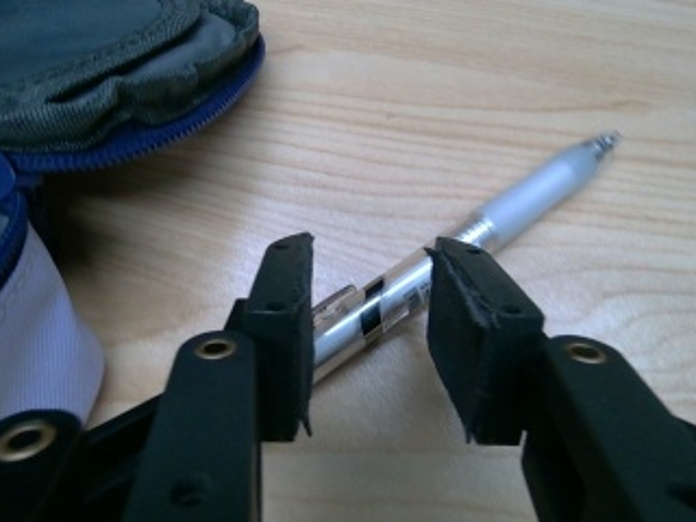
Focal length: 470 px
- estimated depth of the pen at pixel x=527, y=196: 12.9 centimetres
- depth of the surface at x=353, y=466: 10.4 centimetres
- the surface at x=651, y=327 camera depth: 11.9 centimetres
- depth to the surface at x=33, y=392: 8.8 centimetres
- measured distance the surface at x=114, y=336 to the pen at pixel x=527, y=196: 11.3 centimetres
